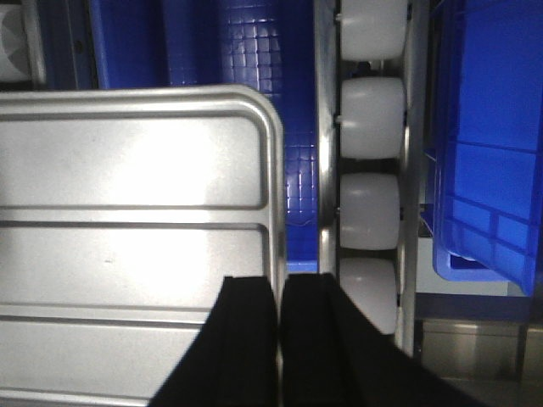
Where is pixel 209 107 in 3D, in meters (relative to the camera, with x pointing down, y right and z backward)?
(-0.027, -0.020, -0.136)

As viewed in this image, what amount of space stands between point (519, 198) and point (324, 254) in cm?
31.9

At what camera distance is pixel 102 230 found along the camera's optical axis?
15.8 cm

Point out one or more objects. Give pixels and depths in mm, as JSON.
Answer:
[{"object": "blue crate", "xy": [492, 170], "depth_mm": 450}, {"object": "tray", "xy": [128, 213], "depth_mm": 154}]

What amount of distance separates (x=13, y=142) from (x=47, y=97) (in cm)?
2.2

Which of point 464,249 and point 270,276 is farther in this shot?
point 464,249

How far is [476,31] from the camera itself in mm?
468

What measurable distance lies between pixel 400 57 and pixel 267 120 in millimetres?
62

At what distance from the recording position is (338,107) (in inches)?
6.33

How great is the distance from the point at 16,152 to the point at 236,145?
8.1 cm

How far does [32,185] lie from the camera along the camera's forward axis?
0.156 m

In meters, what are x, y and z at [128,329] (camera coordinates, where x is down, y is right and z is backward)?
(0.055, -0.056, -0.167)

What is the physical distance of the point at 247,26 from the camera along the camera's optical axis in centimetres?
69.3

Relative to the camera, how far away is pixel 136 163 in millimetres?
148

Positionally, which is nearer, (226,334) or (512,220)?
(226,334)

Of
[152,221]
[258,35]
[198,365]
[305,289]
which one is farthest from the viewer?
[258,35]

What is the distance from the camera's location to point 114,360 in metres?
0.170

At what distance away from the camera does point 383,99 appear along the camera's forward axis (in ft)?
0.508
